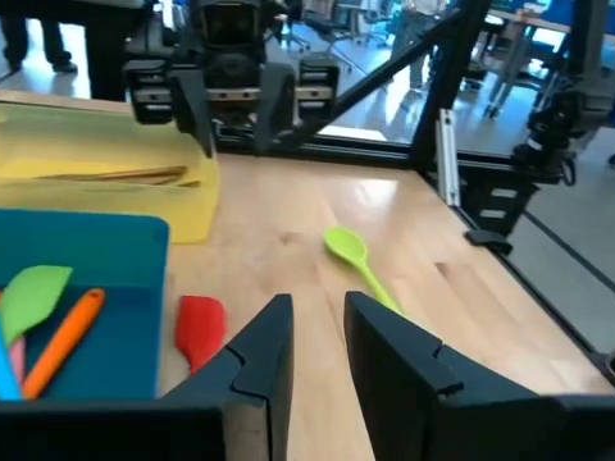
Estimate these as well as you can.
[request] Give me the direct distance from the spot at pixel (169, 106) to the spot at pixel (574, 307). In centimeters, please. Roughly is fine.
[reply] 222 centimeters.
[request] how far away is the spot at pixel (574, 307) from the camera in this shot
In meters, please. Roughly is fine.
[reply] 2.04 meters.
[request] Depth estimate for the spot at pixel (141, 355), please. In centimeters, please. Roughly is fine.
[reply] 29 centimeters.
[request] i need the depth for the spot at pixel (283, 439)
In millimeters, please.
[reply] 77 millimeters.
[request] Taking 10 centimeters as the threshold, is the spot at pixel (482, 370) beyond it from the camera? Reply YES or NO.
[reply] NO.
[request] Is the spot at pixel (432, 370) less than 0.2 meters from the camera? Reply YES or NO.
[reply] YES.
